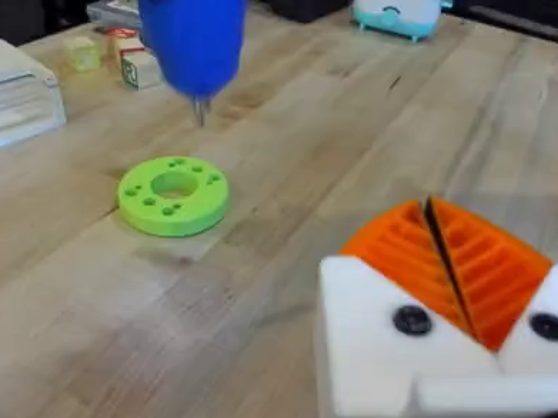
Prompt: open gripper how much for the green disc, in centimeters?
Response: I'd say 8.5 cm.

